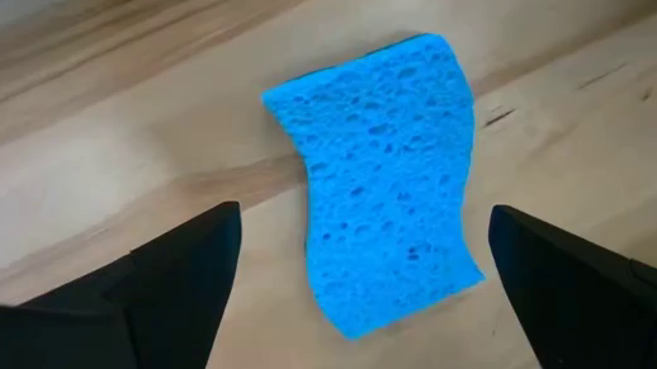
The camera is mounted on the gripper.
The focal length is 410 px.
how far left or right do the fingers have to go to be in line with the loose wavy blue sponge -> Close to 0.007 metres right.
Along the approach vector, what's the offset from the TCP to the loose wavy blue sponge? -> 0.035 metres along the approach axis.
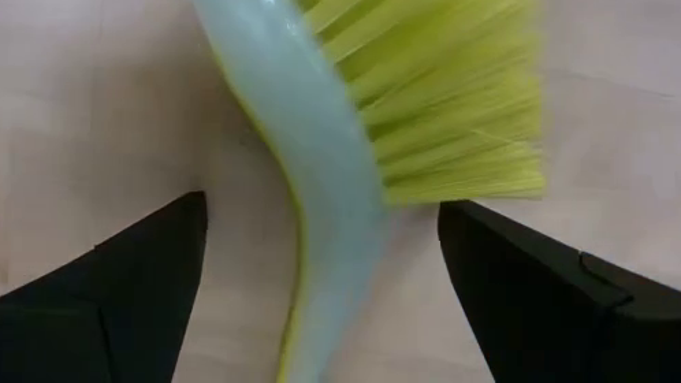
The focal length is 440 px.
how far left or right do the fingers have to go to be in line with the yellow-green brush located at (398, 54) -> Close to 0.010 metres right.
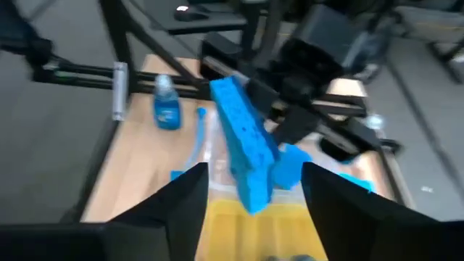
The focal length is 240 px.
how far left or right do the fingers have to go to be in line with the held sponge located at (245, 151) -> Close to 0.006 metres left.
